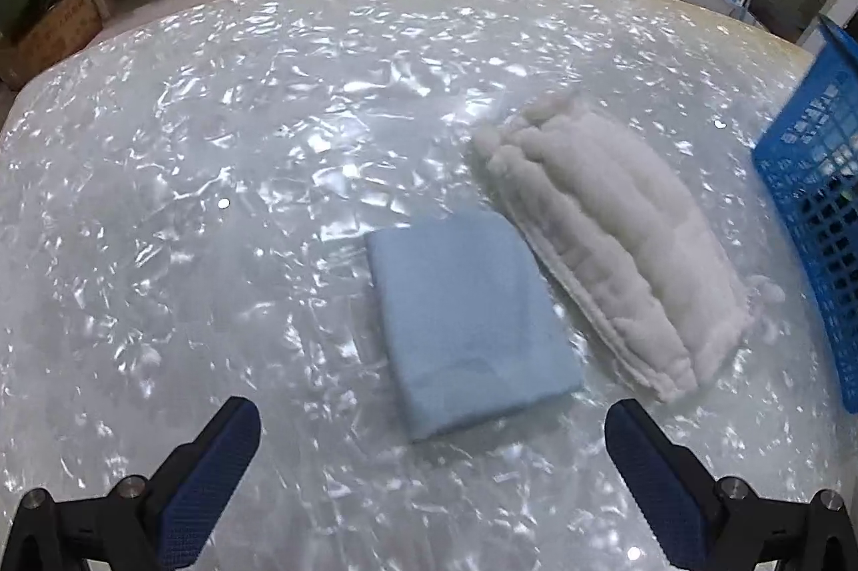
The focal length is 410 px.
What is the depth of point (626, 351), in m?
0.155
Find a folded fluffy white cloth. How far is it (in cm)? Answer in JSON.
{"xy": [610, 247], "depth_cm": 16.1}
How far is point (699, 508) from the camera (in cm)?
5.6
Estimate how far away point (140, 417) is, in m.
0.133
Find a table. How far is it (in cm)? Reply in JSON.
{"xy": [190, 232], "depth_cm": 16.5}
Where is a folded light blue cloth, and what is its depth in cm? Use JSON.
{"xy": [465, 319], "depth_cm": 15.4}
